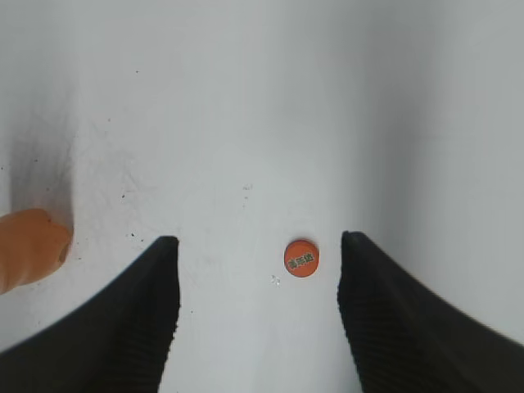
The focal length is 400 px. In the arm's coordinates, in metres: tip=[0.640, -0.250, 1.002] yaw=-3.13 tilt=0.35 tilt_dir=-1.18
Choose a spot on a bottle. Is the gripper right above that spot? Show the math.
Bottle: pixel (33, 241)
Going straight down, the gripper lands at: (289, 183)
Offset right in the picture ≈ -0.202 m
Offset up in the picture ≈ -0.044 m
Picture right, in the arm's axes = (cos(yaw), sin(yaw)) = (cos(-3.13), sin(-3.13)) = (-1.000, -0.012)
Picture up, in the arm's axes = (-sin(yaw), cos(yaw)) = (0.012, -1.000)
Move = offset right × picture right + offset up × picture up = -0.202 × (-1.000, -0.012) + (-0.044) × (0.012, -1.000) = (0.201, 0.046) m
Target = tip + move = (0.640, -0.250) + (0.201, 0.046) = (0.841, -0.204) m
Distance to move = √(0.201² + 0.046²) = 0.206 m
Lined up (within 0.02 m)? 0.206 ≥ 0.02, so no
